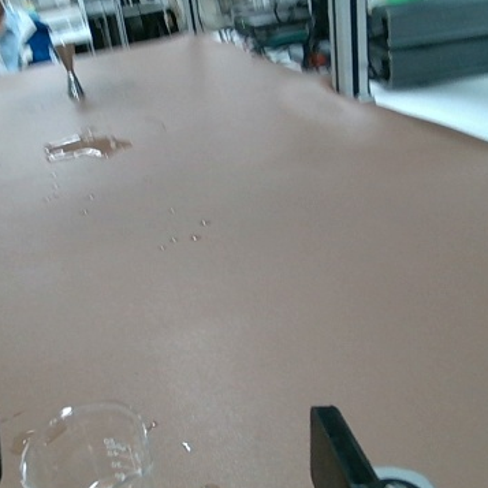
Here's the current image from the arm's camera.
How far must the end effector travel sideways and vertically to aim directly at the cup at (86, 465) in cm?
4.2 cm left and 7.7 cm down
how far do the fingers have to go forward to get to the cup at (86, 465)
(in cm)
9.7 cm
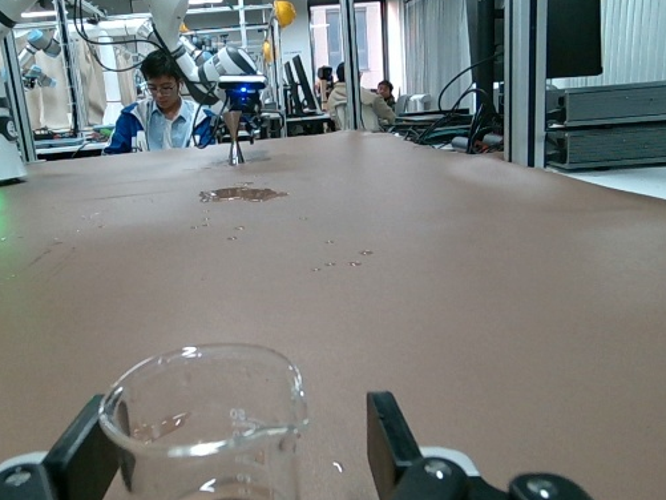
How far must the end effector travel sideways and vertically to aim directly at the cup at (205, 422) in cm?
1.6 cm left and 1.8 cm down
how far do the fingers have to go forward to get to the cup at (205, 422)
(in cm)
2.2 cm
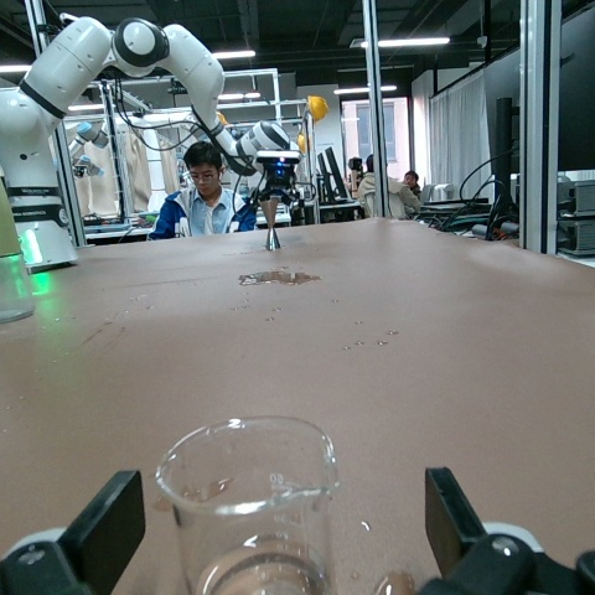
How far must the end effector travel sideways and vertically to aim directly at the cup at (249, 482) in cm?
2.0 cm left and 3.0 cm down
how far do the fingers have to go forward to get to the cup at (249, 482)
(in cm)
5.1 cm
